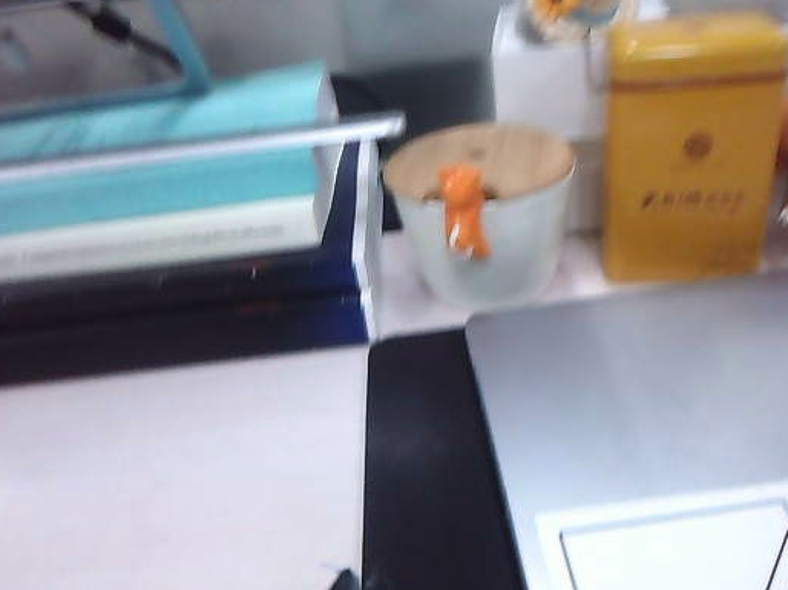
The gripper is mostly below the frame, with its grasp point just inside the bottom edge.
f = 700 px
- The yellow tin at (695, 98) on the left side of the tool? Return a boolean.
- false
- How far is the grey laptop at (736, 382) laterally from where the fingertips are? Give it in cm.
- It's 13.3 centimeters to the right.
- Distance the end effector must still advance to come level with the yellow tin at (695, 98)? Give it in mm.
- 294 millimeters in the pointing direction.
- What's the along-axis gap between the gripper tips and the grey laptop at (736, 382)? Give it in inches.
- It's 6.9 inches.
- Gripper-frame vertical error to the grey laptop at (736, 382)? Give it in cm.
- It's 10.0 centimeters down in the gripper's frame.
